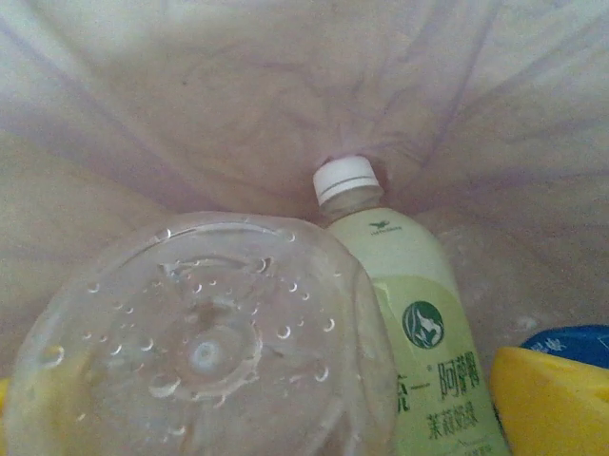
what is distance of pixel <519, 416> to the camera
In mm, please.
84 mm
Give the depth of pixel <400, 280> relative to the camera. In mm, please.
137 mm
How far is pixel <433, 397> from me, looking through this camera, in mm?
124 mm
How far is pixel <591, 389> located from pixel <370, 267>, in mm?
79 mm
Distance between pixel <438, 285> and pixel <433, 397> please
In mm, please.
40 mm
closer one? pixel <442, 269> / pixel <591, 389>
Pixel <591, 389>
